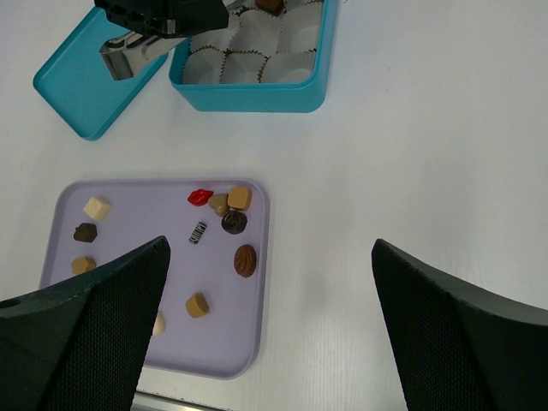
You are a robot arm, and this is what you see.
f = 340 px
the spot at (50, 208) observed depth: 48.1 centimeters.
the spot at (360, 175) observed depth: 37.1 centimeters.
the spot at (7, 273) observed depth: 47.5 centimeters.
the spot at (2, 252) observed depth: 48.6 centimeters.
